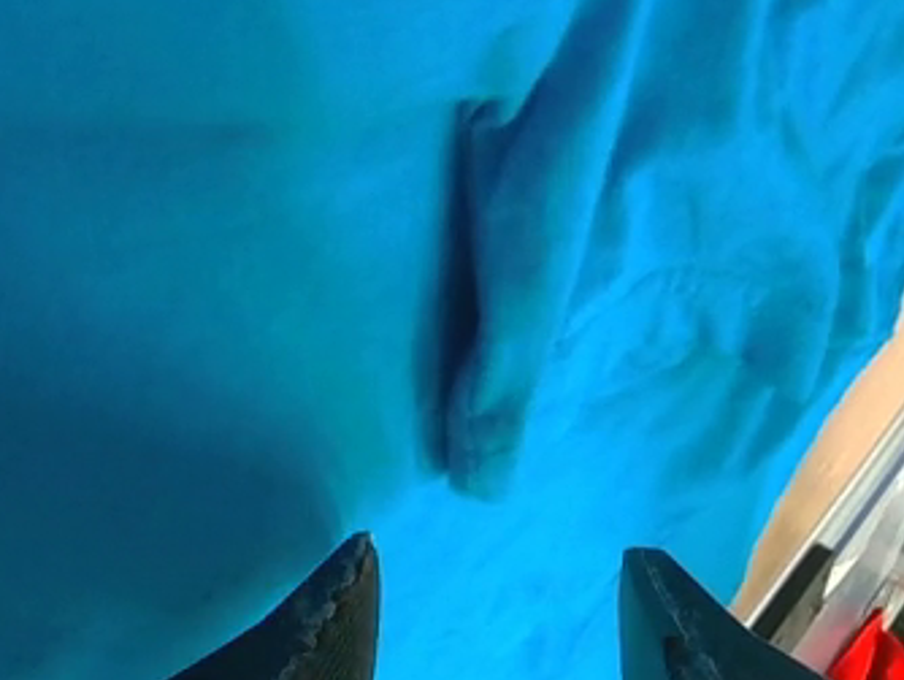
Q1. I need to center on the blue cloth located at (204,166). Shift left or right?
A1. Left

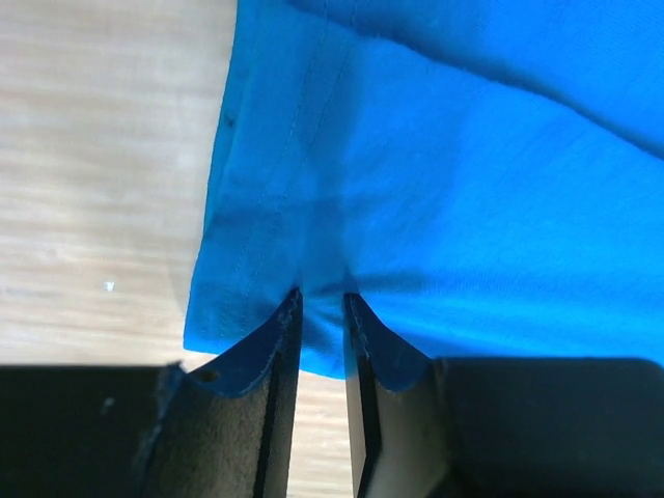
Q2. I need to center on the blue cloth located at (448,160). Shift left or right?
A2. Right

